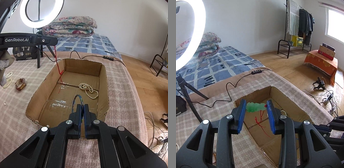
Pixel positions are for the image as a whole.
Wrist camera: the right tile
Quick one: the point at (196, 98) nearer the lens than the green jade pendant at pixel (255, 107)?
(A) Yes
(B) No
(B) No
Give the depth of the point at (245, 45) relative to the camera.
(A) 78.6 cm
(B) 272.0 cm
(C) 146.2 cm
(C) 146.2 cm
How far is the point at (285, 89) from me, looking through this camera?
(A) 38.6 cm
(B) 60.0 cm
(A) 38.6 cm
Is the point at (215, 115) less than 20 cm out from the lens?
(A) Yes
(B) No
(B) No
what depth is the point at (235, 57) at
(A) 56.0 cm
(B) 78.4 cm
(B) 78.4 cm
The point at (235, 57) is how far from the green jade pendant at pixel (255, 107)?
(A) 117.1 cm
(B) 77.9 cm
(B) 77.9 cm
